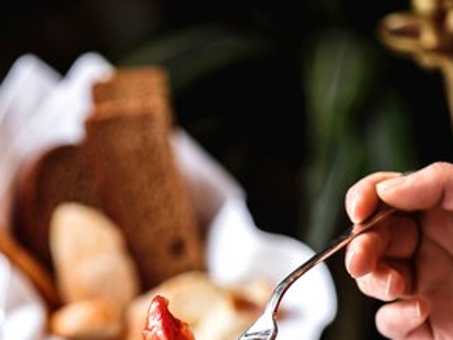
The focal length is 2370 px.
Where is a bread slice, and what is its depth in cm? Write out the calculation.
Location: (143, 187)
Edge pixels: (112, 102), (175, 274)
Span in the image = sqrt((175 - 112)**2 + (274 - 102)**2) = 183 px
Physical span ~ 10.4 cm
Distance = focal length * physical span / span in the image = 2370 * 10.4 / 183 = 134.7 cm
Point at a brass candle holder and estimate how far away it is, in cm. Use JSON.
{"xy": [442, 47], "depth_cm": 124.4}
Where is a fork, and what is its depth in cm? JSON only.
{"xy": [271, 309], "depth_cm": 100.4}
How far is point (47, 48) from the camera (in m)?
1.72
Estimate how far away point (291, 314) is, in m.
1.26
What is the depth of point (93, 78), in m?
1.40
